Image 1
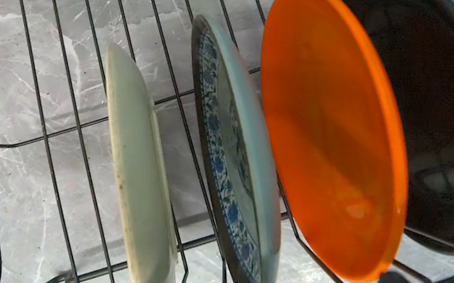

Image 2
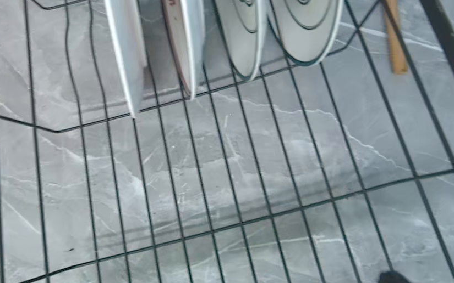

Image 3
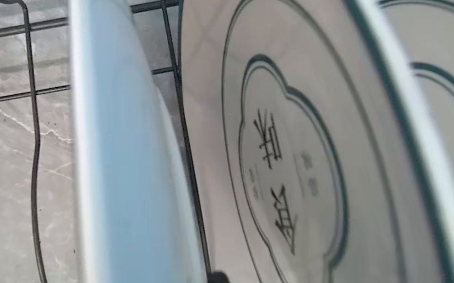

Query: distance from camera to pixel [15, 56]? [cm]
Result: 21.1
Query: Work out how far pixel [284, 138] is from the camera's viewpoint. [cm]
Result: 11.2
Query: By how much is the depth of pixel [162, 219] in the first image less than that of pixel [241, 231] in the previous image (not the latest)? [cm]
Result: 18.8
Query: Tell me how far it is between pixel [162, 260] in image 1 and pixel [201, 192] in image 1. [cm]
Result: 13.4
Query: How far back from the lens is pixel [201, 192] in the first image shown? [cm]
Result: 29.5
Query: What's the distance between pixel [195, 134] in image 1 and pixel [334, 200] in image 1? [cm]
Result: 11.5
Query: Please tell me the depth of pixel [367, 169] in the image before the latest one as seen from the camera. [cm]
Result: 35.4
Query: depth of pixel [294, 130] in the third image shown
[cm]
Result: 10.4
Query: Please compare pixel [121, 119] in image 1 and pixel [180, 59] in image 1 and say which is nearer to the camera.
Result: pixel [121, 119] in image 1
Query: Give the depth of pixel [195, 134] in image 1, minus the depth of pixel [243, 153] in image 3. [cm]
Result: 15.0
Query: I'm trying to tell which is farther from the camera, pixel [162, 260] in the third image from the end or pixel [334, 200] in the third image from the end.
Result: pixel [334, 200] in the third image from the end
